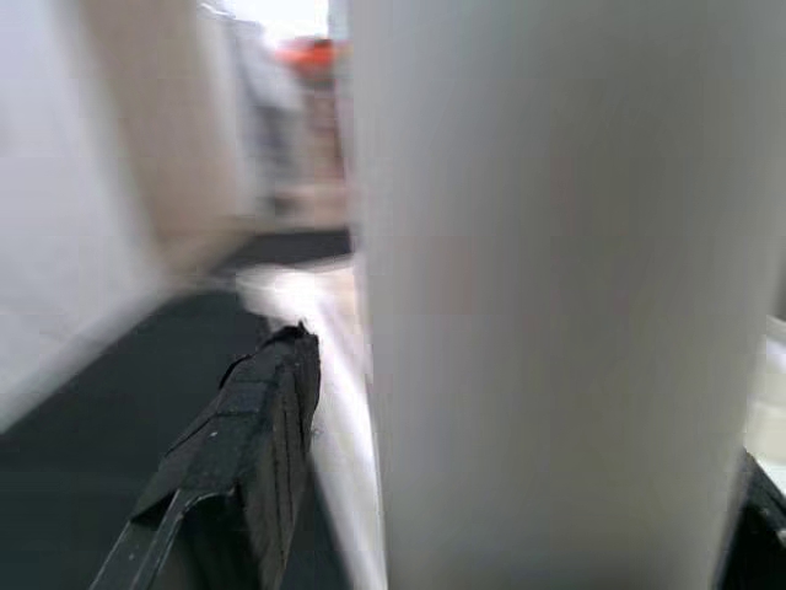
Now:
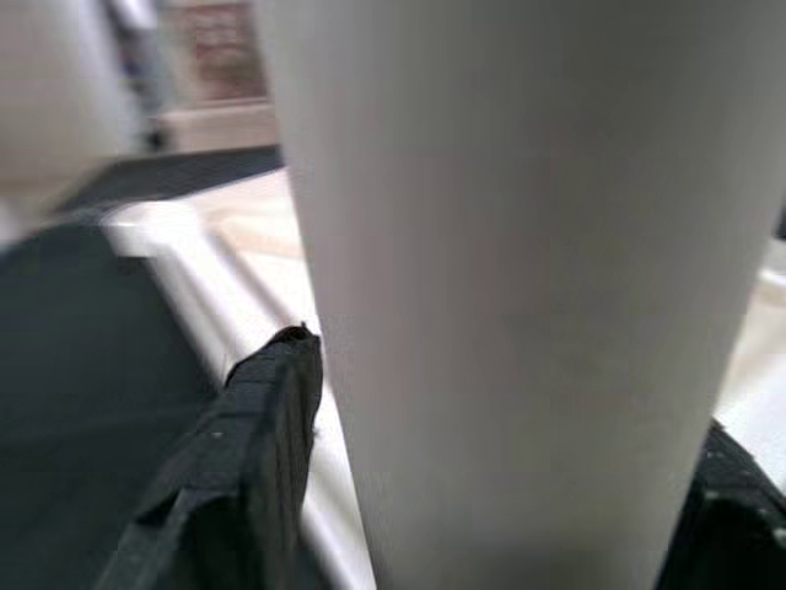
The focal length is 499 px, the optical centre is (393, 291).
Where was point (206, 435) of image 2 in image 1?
on the gripper
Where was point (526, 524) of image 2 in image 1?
out of view
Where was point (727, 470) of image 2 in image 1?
on the gripper
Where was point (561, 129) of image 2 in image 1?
out of view
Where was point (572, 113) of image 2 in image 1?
out of view
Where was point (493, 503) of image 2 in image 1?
out of view
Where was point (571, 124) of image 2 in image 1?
out of view
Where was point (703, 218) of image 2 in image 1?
out of view
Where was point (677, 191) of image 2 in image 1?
out of view
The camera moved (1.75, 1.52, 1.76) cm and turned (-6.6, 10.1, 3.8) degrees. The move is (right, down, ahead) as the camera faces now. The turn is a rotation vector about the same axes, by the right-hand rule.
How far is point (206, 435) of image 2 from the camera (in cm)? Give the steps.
Match in image 1: it moves with the camera, so can't triangulate
Depth ~ 6.4 cm
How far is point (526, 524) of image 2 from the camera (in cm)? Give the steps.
Match in image 1: out of view, so can't triangulate
Depth ~ 5.7 cm
